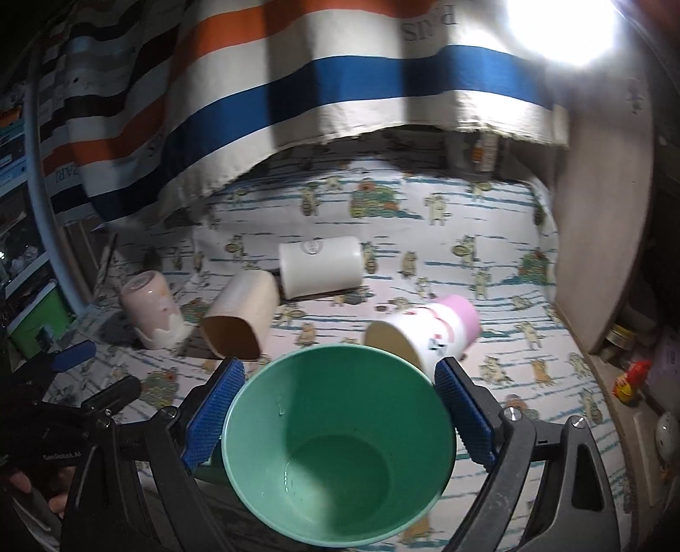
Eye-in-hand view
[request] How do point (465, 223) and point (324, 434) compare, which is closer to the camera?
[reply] point (324, 434)
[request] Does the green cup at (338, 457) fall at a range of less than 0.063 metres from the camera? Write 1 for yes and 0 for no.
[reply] 0
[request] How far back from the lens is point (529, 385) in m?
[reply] 0.211
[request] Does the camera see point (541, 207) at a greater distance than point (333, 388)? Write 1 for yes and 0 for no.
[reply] 1
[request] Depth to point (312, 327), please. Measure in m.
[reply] 0.328
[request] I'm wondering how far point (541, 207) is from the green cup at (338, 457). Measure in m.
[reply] 0.433
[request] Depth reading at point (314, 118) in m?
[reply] 0.274
